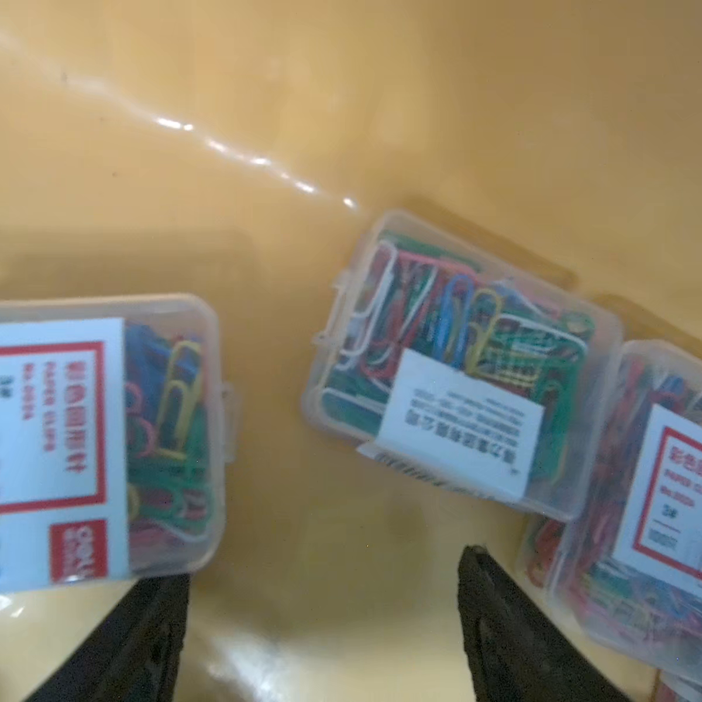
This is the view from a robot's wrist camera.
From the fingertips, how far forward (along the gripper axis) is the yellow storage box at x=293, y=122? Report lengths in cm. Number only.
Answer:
4.6
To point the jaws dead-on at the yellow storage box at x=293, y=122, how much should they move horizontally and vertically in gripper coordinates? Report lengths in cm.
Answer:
0.7 to the left, then 9.1 up
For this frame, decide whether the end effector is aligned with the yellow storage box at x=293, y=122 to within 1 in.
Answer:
No
